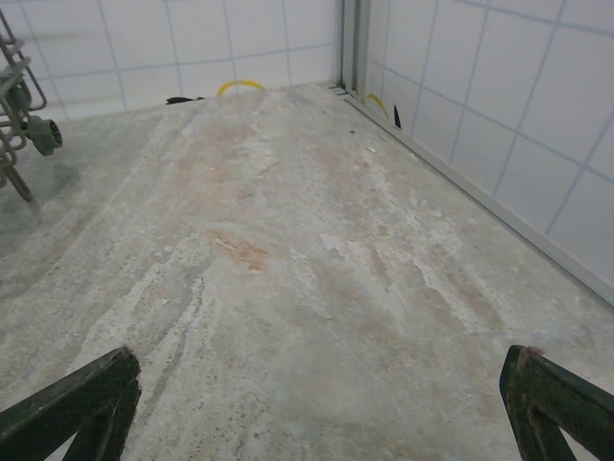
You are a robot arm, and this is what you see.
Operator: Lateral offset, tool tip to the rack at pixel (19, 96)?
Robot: Left: 23.5cm
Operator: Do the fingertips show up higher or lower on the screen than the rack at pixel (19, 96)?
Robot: Lower
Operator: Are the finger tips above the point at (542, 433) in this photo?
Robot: Yes
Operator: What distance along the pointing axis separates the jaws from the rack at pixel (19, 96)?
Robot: 23.8cm
